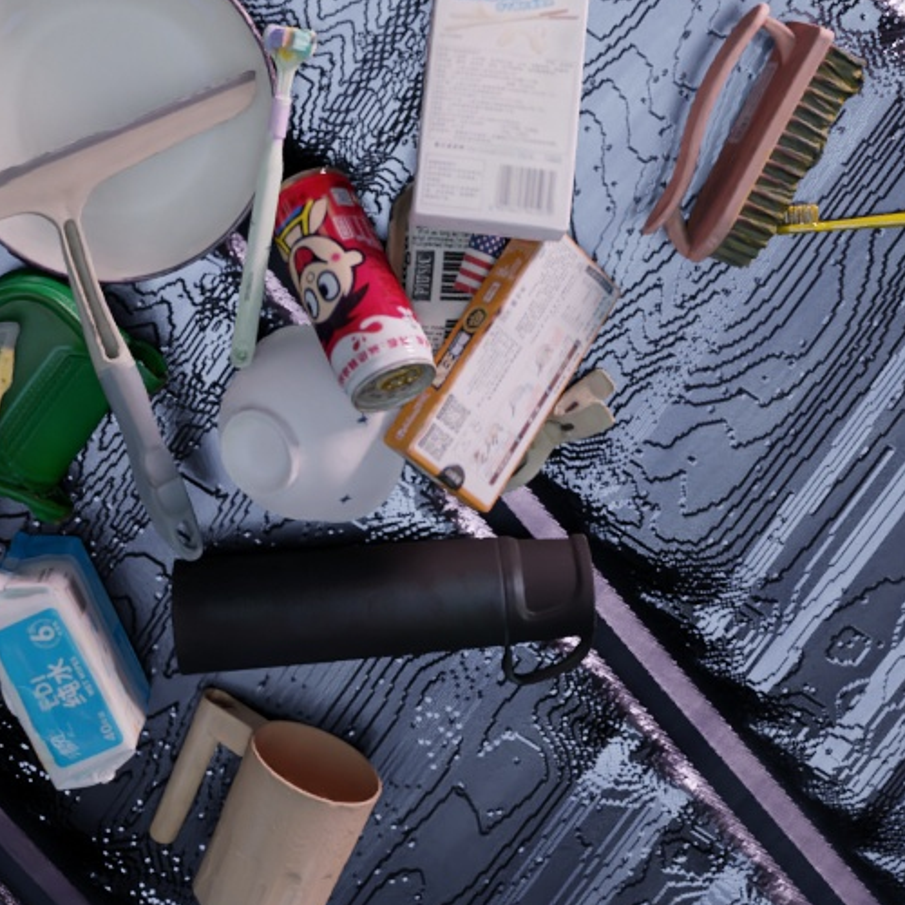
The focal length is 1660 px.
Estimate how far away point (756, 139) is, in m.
0.89
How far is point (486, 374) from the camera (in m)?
0.91
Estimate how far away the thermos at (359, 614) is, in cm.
97.3
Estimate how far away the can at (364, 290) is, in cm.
91.1
